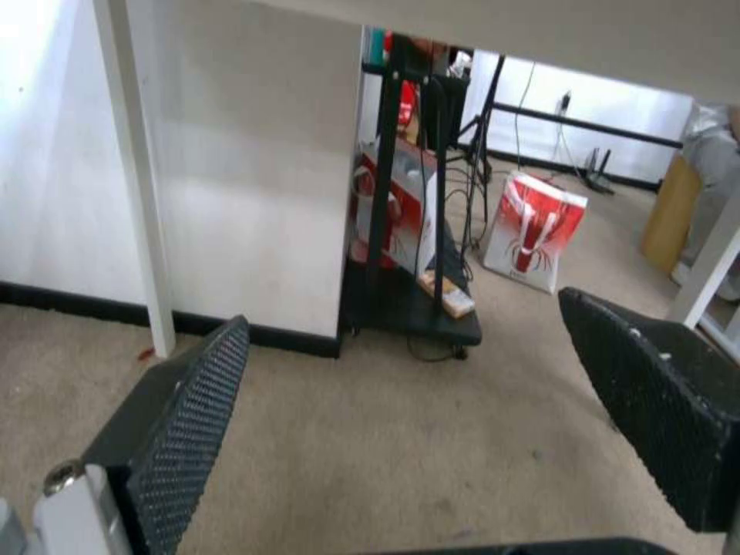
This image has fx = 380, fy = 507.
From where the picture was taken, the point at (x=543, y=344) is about 1.24 meters away.
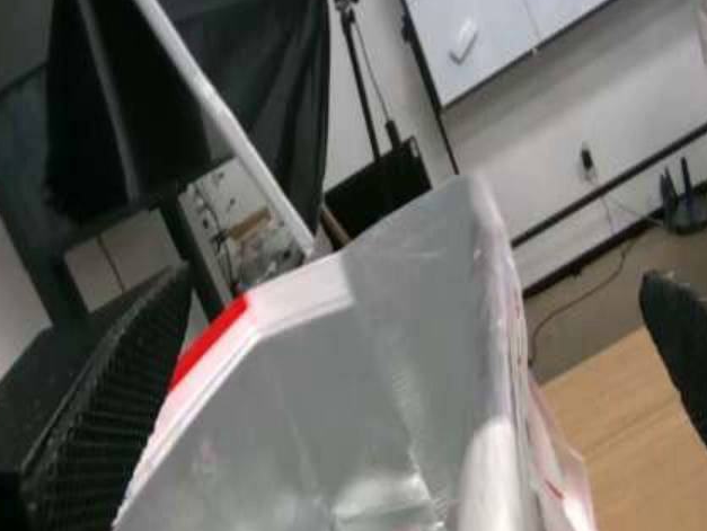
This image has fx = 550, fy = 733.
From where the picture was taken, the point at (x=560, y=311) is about 2.53 meters away.
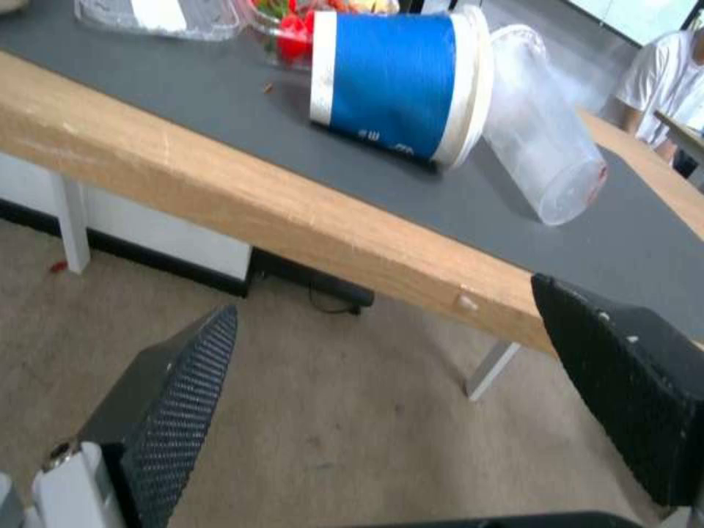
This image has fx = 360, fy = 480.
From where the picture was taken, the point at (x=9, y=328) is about 0.80 meters away.
